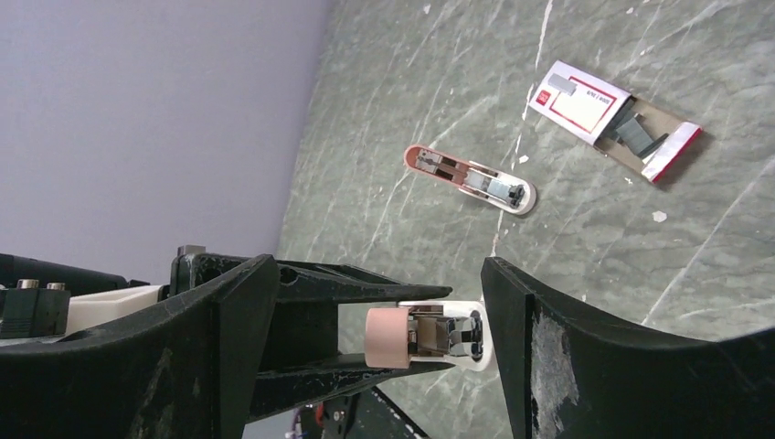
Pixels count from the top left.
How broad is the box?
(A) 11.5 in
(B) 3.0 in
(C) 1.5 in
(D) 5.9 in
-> (C)
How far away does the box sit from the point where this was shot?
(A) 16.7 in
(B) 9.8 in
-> (B)
